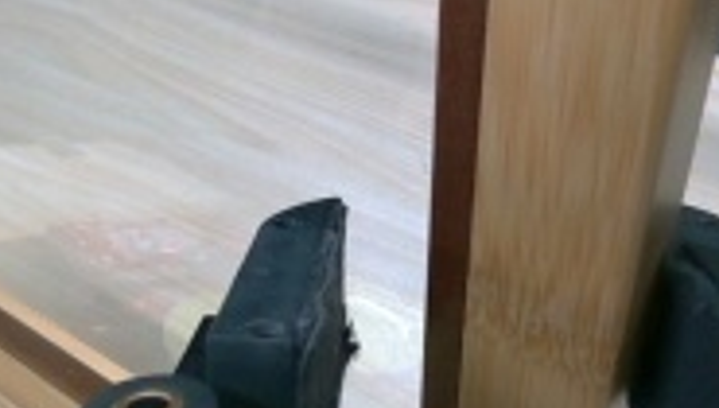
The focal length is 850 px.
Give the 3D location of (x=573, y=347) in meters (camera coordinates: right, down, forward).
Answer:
(0.021, 0.014, 0.081)

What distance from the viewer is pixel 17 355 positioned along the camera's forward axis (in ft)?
0.658

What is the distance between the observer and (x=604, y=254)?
0.247 feet

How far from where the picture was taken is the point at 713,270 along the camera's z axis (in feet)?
0.259

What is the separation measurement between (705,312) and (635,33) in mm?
27

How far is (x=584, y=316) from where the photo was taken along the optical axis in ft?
0.260

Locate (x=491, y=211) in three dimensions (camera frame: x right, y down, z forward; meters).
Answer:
(0.013, 0.001, 0.080)

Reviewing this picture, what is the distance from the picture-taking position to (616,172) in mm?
71

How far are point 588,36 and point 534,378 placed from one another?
36 mm

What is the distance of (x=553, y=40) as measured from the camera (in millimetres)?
69

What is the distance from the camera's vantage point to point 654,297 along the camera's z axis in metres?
0.082

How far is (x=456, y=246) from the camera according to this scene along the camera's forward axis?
0.084m

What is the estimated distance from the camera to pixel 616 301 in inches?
3.03

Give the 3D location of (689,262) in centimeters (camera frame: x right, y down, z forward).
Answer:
(3.3, 0.6, 8.1)
